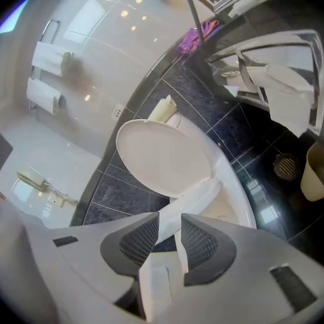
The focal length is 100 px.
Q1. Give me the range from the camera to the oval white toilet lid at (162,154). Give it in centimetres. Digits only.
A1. 41.2

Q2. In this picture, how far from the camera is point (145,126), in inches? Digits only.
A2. 13.8

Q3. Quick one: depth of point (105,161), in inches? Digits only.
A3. 28.4

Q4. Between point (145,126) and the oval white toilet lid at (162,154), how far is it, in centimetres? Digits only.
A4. 13.8

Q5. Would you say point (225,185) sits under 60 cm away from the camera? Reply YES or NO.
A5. YES

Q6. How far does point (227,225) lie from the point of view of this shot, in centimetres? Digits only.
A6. 6.0

